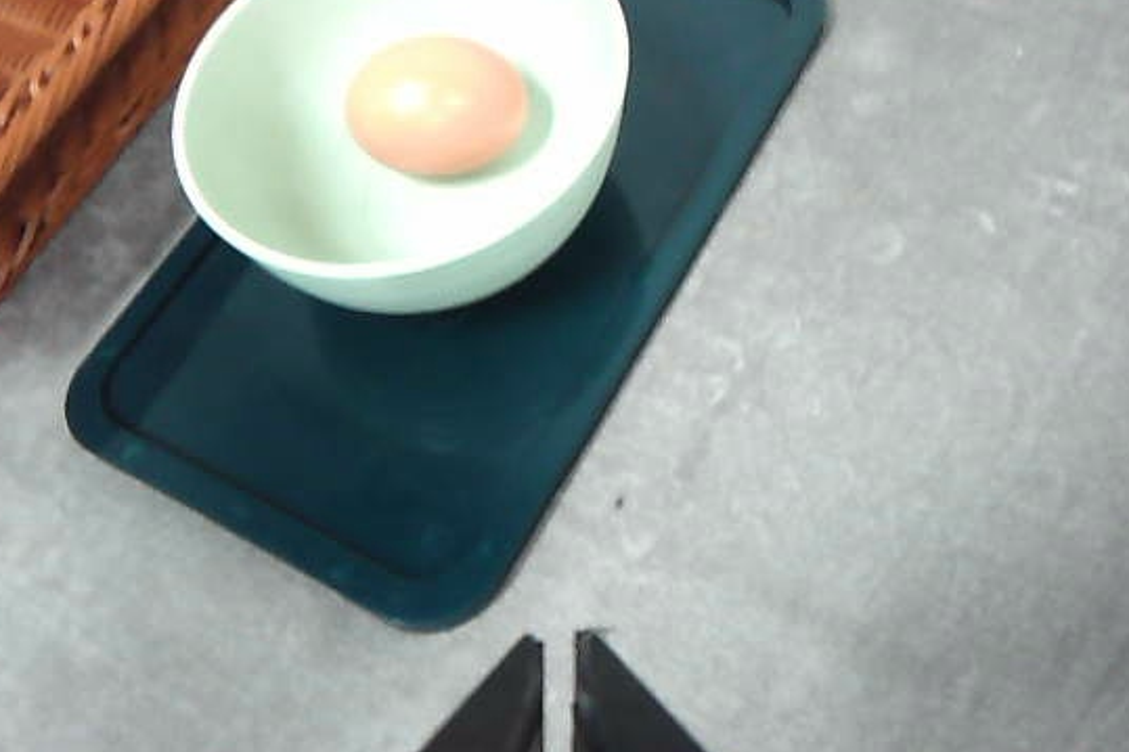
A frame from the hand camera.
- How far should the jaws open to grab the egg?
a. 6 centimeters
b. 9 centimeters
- a.
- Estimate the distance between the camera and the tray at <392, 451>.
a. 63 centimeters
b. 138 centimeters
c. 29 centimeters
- c.
